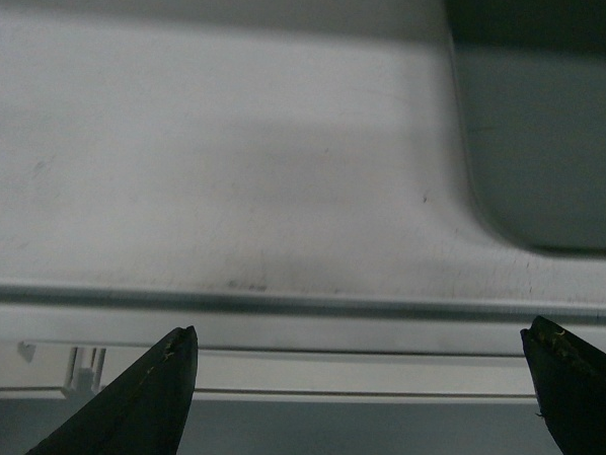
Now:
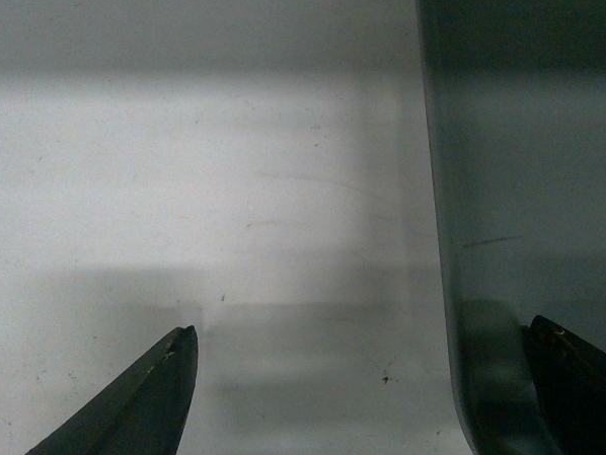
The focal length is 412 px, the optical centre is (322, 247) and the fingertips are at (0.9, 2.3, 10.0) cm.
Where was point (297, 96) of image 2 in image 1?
[368, 50]
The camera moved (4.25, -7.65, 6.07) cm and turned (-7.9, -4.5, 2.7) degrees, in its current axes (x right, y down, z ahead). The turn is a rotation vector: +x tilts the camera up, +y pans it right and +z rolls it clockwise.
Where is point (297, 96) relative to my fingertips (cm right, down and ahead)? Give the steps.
Match in image 1: (368, 50)
Lens distortion: small
With the camera's turn undone = (368, 50) rotated by (7.9, 4.5, -2.7) degrees = (395, -31)
Parallax in y = -31 − 96 = -127 px
Pixels from centre = -31 − 247 = -278 px
Depth = (focal length × move down − pixels from centre × move ahead) ÷ parallax = (412 × (-7.65) − (-278) × 6.07) ÷ (-127) = (-3151.8 − (-1687.46)) ÷ (-127) = -1464.34 ÷ (-127) = 11.5 cm
Right of the camera = (x − centre x) × depth ÷ focal length = (297 − 322) × 11.5 ÷ 412 = -0.7 cm
Down from the camera = (y − centre y) × depth ÷ focal length = (96 − 247) × 11.5 ÷ 412 = -4.2 cm
From the fingertips = (right, down, depth) − fingertips = (-0.7, -4.2, 11.5) − (0.9, 2.3, 10.0) = (-1.6, -6.5, 1.5) cm
Would closing now pinch that exact spot? no
